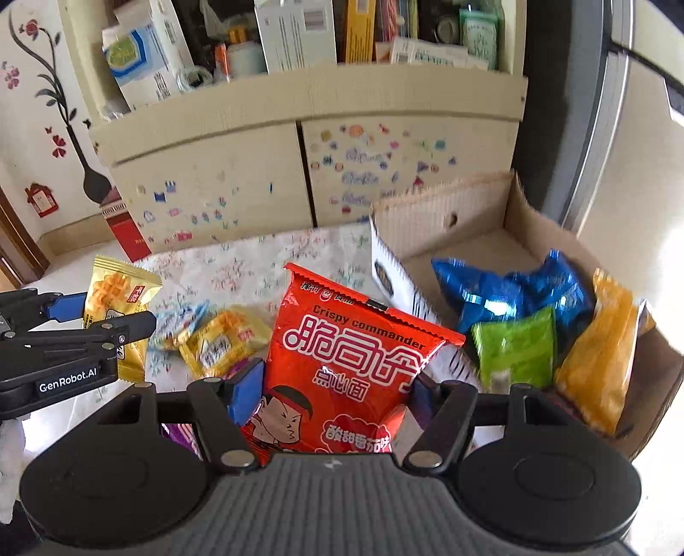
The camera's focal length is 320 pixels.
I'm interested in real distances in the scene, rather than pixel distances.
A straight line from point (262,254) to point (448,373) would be 26.7 cm long.
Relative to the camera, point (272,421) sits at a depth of 12.4 cm.
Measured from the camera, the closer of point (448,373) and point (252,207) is point (448,373).
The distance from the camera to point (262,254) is 39.2 cm.
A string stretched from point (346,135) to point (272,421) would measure 30.7 cm.
